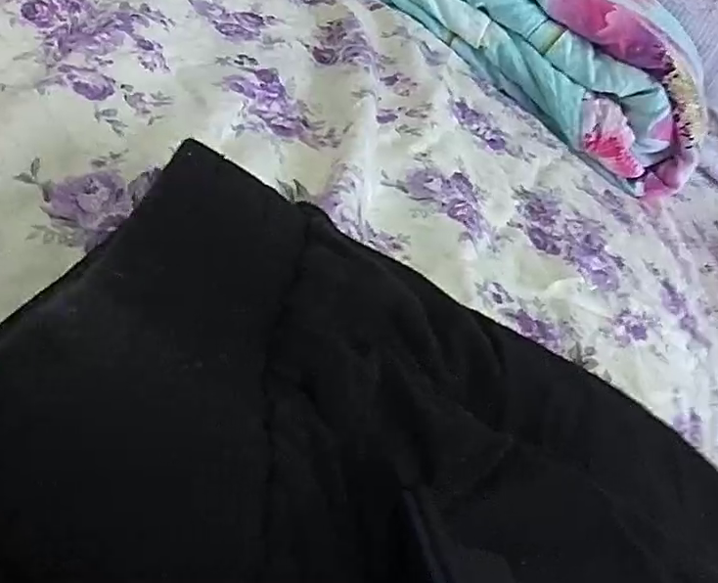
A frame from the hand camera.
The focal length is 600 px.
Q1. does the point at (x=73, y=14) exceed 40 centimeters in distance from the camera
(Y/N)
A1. N.

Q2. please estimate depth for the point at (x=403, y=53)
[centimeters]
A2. 33.9 centimeters.

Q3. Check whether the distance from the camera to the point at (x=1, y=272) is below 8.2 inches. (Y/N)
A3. Y.

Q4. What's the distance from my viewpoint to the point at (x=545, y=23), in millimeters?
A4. 397 millimeters.

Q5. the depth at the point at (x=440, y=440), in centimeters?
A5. 14.1 centimeters.

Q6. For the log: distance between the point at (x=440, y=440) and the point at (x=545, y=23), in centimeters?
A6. 36.6 centimeters.

